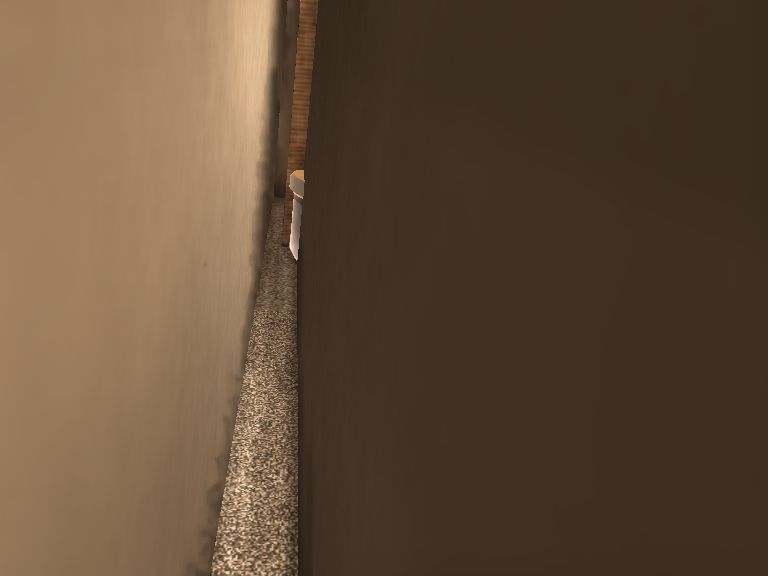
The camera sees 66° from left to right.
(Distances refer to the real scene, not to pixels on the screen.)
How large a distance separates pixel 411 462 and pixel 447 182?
7.35 inches

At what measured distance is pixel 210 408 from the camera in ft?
3.474

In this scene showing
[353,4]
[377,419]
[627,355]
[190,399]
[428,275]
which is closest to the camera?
[627,355]

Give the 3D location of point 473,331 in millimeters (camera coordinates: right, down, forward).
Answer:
(44, 22, 294)

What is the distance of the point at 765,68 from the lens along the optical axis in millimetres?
124

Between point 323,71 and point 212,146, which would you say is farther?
point 323,71

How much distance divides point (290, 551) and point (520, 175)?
4.612ft

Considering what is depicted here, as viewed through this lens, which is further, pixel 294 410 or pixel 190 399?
pixel 294 410

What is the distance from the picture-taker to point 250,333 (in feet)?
8.308

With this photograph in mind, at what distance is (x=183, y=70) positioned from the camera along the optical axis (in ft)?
1.820

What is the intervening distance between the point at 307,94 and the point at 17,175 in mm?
3449

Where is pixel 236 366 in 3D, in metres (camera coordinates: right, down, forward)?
(-0.431, 0.230, 1.728)

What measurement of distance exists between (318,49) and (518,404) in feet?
9.108

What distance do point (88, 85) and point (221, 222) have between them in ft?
2.324

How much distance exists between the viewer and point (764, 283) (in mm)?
120

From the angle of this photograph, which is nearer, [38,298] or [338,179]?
[38,298]

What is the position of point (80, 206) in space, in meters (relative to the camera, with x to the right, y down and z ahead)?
(-0.156, -0.042, 0.304)

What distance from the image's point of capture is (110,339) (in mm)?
379

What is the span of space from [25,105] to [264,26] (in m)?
1.743

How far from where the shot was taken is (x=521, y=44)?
260mm

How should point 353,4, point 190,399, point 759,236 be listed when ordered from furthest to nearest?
point 353,4 → point 190,399 → point 759,236

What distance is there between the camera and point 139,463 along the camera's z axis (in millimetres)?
496

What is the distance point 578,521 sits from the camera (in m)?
0.183
